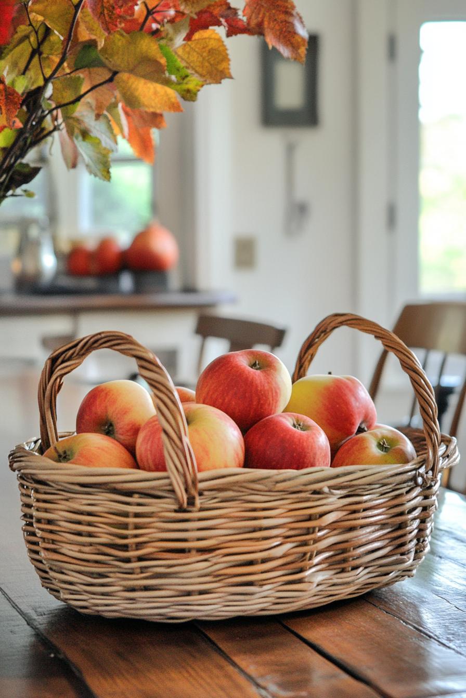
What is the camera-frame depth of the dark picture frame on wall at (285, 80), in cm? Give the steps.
Edge pixels: (310, 33), (310, 127)
True size across the line of sight ≈ 26.3 cm
Apparent size = 127 − 33 = 94 px
Focal length ≈ 1820 px
Distance = focal length × true size / apparent size = 1820 × 26.3 / 94 = 509.2 cm
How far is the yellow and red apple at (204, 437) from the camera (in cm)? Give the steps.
Edge pixels: (136, 442), (244, 442)
True size across the line of sight ≈ 8.5 cm
Apparent size = 244 − 136 = 108 px
Distance = focal length × true size / apparent size = 1820 × 8.5 / 108 = 143.2 cm
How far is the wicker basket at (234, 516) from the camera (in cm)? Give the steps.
Edge pixels: (16, 483), (457, 449)
True size across the line of sight ≈ 34.2 cm
Apparent size = √((457 − 16)² + (483 − 449)²) = 442 px
Distance = focal length × true size / apparent size = 1820 × 34.2 / 442 = 140.8 cm
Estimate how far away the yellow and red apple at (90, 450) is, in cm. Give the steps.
Edge pixels: (44, 453), (133, 456)
True size across the line of sight ≈ 7.1 cm
Apparent size = √((133 − 44)² + (456 − 453)²) = 89 px
Distance = focal length × true size / apparent size = 1820 × 7.1 / 89 = 145.2 cm
